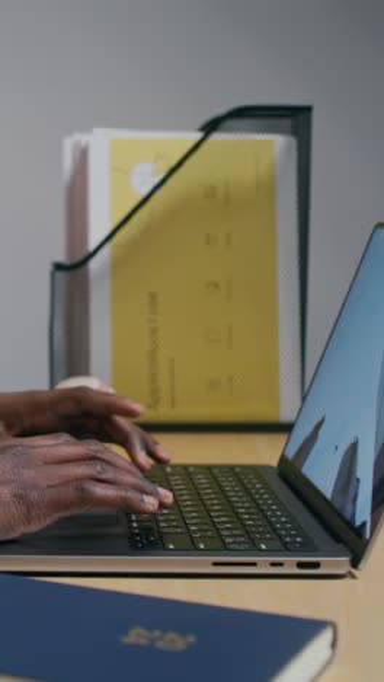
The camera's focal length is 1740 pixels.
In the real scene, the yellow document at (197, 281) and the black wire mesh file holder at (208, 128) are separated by 15 cm, point to point.
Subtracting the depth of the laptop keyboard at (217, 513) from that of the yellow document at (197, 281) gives 43 cm.
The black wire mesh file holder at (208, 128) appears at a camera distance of 172 cm.
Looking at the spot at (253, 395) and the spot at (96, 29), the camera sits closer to the spot at (253, 395).
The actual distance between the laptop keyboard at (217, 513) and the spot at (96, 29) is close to 95 cm.
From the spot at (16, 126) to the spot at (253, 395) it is 56 cm.
